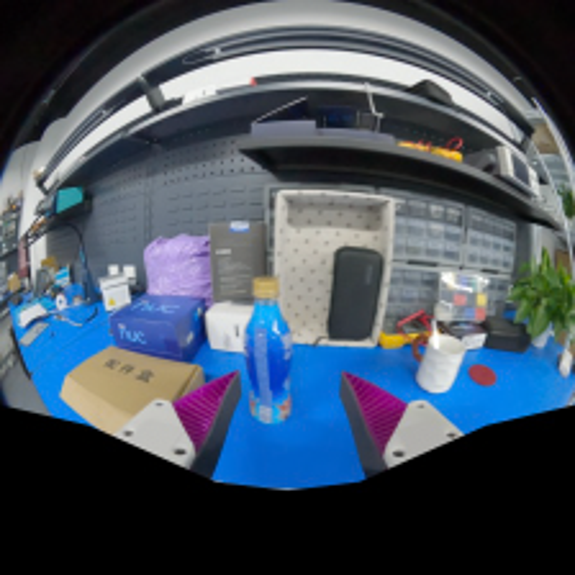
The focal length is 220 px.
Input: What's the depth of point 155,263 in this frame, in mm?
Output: 562 millimetres
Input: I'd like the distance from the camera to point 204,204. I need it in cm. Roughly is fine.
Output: 74 centimetres
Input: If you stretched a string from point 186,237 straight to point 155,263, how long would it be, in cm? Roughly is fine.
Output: 12 centimetres
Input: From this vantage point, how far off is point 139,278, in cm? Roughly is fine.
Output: 88 centimetres
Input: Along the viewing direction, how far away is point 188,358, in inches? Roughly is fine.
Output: 18 inches
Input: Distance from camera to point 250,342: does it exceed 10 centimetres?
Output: Yes
